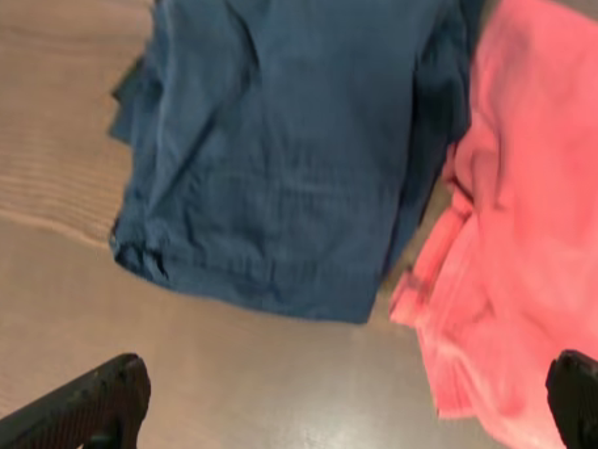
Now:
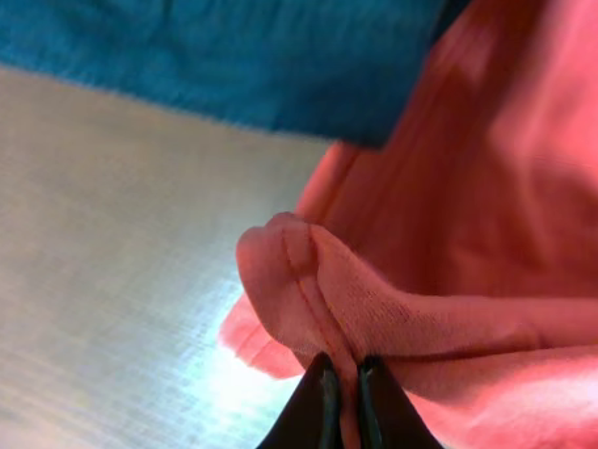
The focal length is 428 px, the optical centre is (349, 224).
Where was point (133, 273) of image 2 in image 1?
[247, 398]
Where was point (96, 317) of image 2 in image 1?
[226, 426]
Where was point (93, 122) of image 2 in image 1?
[228, 314]
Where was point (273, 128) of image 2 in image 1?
[315, 319]
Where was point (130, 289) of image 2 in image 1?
[245, 408]
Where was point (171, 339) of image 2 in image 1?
[268, 438]
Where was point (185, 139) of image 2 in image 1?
[274, 320]
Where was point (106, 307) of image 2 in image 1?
[232, 420]
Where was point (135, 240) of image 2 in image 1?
[248, 378]
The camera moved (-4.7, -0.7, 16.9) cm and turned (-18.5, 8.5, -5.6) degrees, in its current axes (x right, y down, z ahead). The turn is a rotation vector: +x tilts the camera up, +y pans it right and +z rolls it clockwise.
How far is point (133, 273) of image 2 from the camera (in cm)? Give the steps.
Match in image 1: (247, 398)
Lens distortion: small
With the camera's turn undone = (247, 398) rotated by (18.5, -8.5, 5.6) degrees = (177, 242)
Parallax in x = 177 - 133 = 44 px
Pixels from centre = 177 - 349 = -172 px
Depth = (focal length * move right - pixels from centre * move ahead) / parallax = (428 * (-4.7) - (-172) * 16.9) / 44 = (-2011.6 - (-2906.8)) / 44 = 895.2 / 44 = 20.3 cm
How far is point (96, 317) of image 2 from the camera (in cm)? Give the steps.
Match in image 1: (226, 426)
Lens distortion: small
With the camera's turn undone = (226, 426) rotated by (18.5, -8.5, 5.6) degrees = (156, 266)
Parallax in x = 156 - 96 = 60 px
Pixels from centre = 156 - 349 = -193 px
Depth = (focal length * move right - pixels from centre * move ahead) / parallax = (428 * (-4.7) - (-193) * 16.9) / 60 = (-2011.6 - (-3261.7)) / 60 = 1250.1 / 60 = 20.8 cm
